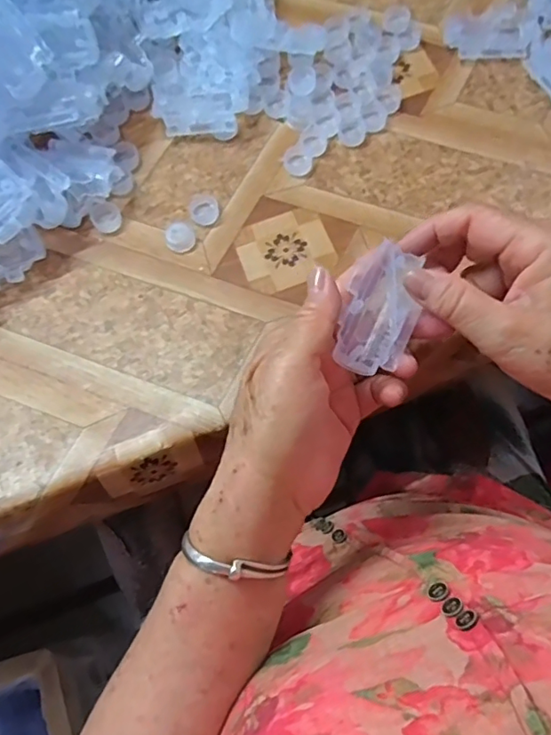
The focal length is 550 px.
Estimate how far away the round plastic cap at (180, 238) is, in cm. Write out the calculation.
Endpoints: (180, 221), (180, 254)
Physical size ≈ 2.3 cm
Size in pixels = 254 - 221 = 33 px
Distance = focal length * physical size / size in pixels = 550 * 2.3 / 33 = 38.3 cm
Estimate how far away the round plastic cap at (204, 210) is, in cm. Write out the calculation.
Endpoints: (204, 193), (204, 227)
Physical size ≈ 2.4 cm
Size in pixels = 227 - 193 = 34 px
Distance = focal length * physical size / size in pixels = 550 * 2.4 / 34 = 38.8 cm
